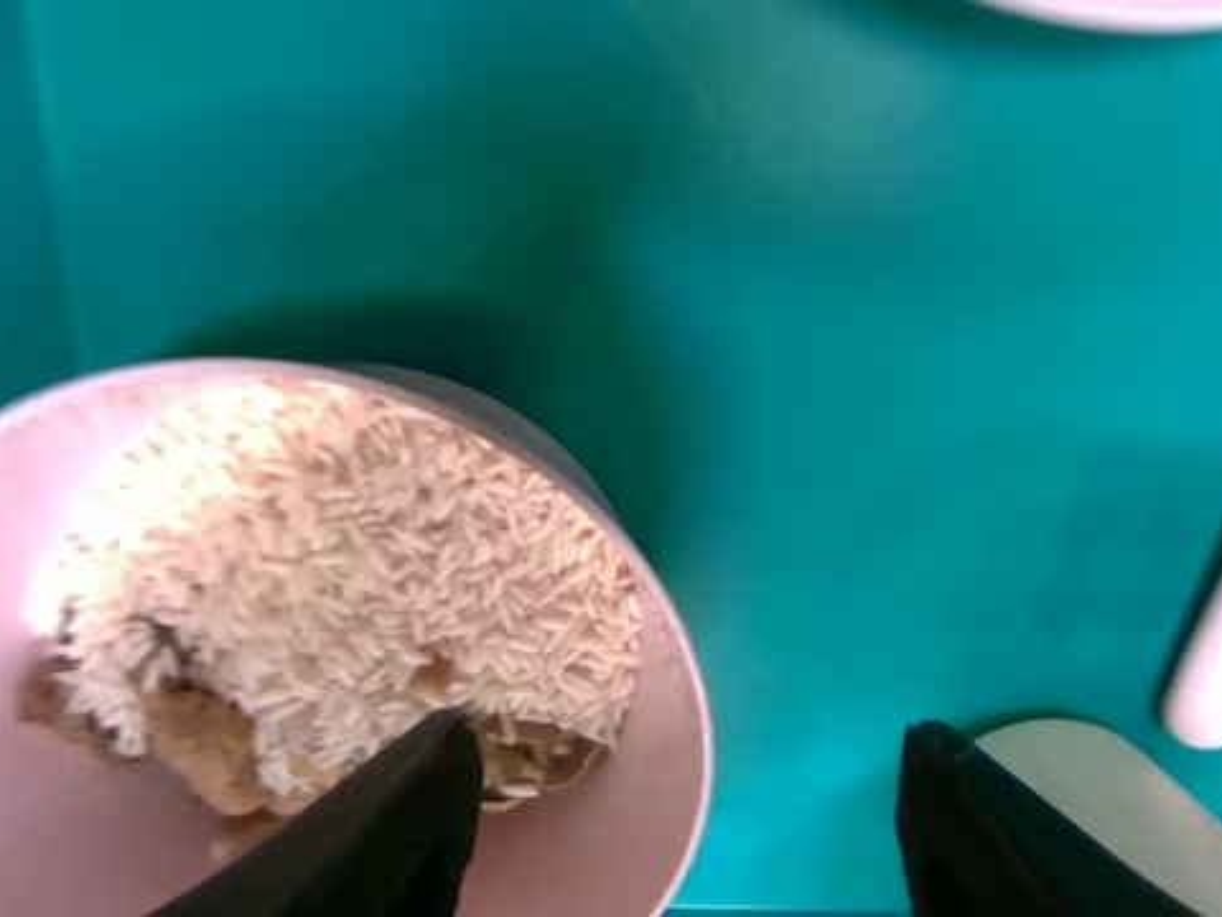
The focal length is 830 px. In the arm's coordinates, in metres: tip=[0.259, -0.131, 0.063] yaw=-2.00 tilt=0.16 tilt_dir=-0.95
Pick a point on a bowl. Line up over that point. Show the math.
Bowl: pixel (36, 831)
Spot straight below the gripper: (660, 521)
Error right in the picture ≈ -0.102 m
Error up in the picture ≈ -0.038 m
Picture right, in the arm's axes = (cos(yaw), sin(yaw)) = (cos(-2.00), sin(-2.00)) = (-0.416, -0.909)
Picture up, in the arm's axes = (-sin(yaw), cos(yaw)) = (0.909, -0.416)
Move = error right × picture right + error up × picture up = -0.102 × (-0.416, -0.909) + (-0.038) × (0.909, -0.416) = (0.008, 0.109) m
Goal = tip + move = (0.259, -0.131) + (0.008, 0.109) = (0.267, -0.022) m
Length of the move = √(0.008² + 0.109²) = 0.109 m
Lined up before the move (within 0.02 m)? 0.109 ≥ 0.02, so no
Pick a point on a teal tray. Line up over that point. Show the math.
Teal tray: pixel (897, 263)
Spot straight below the gripper: (660, 521)
Error right in the picture ≈ 0.042 m
Error up in the picture ≈ 0.049 m
Picture right, in the arm's axes = (cos(yaw), sin(yaw)) = (cos(-2.00), sin(-2.00)) = (-0.416, -0.909)
Picture up, in the arm's axes = (-sin(yaw), cos(yaw)) = (0.909, -0.416)
Move = error right × picture right + error up × picture up = 0.042 × (-0.416, -0.909) + 0.049 × (0.909, -0.416) = (0.027, -0.059) m
Goal = tip + move = (0.259, -0.131) + (0.027, -0.059) = (0.286, -0.190) m
Length of the move = √(0.027² + (-0.059)²) = 0.065 m
Lined up before the move (within 0.02 m)? 0.065 ≥ 0.02, so no
